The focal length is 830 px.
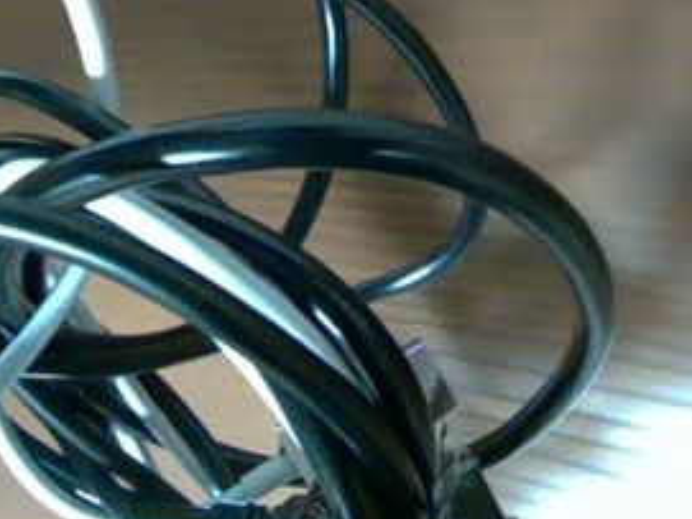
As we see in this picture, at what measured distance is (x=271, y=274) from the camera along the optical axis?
0.094 meters

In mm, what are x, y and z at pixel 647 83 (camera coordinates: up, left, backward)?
(29, -50, -136)

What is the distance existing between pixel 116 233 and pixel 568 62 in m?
0.092

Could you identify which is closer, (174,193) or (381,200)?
(174,193)

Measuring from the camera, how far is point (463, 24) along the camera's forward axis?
0.154 meters

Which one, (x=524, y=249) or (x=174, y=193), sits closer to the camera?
(x=174, y=193)

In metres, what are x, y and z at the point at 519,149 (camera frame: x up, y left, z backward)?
(0.020, -0.032, -0.150)

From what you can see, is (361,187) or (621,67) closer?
(621,67)

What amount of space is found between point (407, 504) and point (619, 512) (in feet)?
0.259

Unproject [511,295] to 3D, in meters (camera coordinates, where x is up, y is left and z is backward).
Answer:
(-0.007, -0.031, -0.153)

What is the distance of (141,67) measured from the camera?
205mm

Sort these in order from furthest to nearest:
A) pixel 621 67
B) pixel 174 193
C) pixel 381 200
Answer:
pixel 381 200, pixel 621 67, pixel 174 193

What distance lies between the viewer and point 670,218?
13.5 centimetres

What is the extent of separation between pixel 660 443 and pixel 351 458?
7.6cm

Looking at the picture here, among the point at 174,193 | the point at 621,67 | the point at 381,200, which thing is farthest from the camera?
the point at 381,200

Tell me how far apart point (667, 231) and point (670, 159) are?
0.012 meters

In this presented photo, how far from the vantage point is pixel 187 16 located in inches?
7.67

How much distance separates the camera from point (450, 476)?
0.277 ft

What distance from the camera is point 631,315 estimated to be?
0.460ft

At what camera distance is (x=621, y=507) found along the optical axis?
0.144 meters

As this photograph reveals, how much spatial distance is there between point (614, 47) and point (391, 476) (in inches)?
3.51

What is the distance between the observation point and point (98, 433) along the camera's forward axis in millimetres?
117

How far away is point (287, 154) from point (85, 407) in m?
0.055
